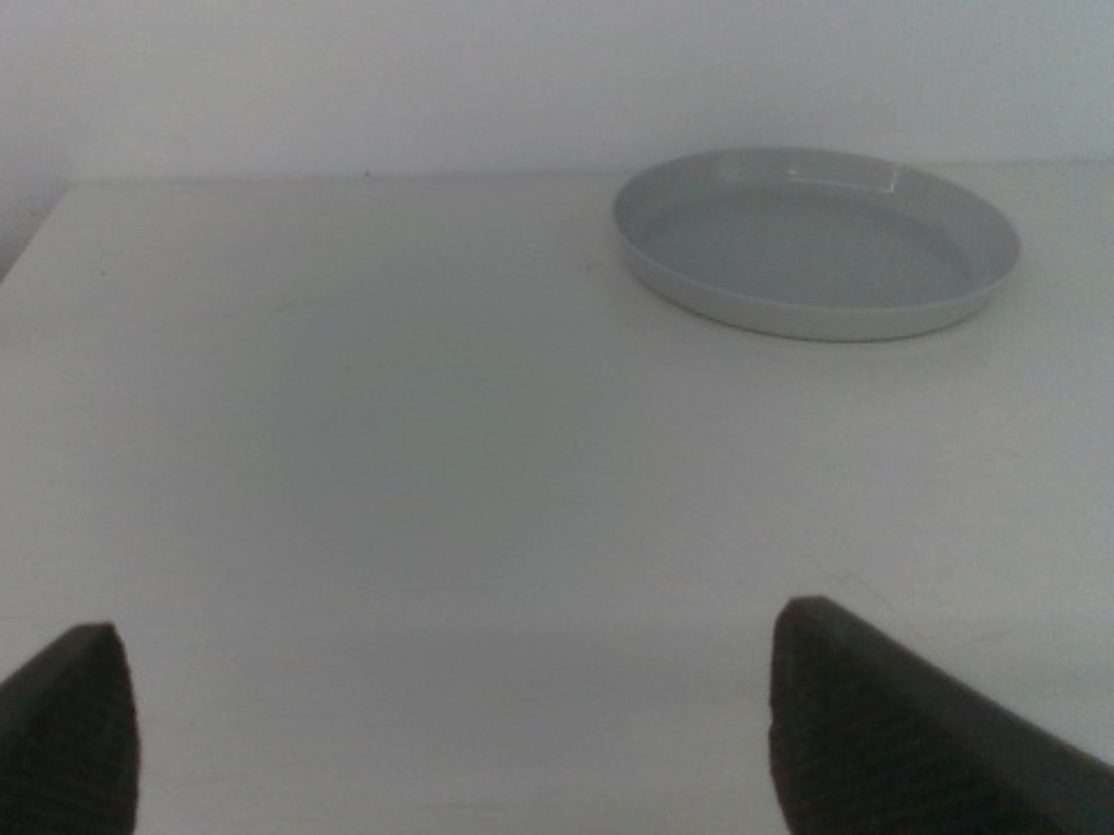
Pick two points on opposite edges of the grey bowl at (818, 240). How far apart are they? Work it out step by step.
Physical size: about 18.5 cm
Edge pixels: (614, 219), (1012, 269)
Size in pixels = sqrt((1012 - 614)^2 + (269 - 219)^2) = 401 px
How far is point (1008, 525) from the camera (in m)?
0.352
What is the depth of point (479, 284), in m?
0.513
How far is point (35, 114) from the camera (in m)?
0.603
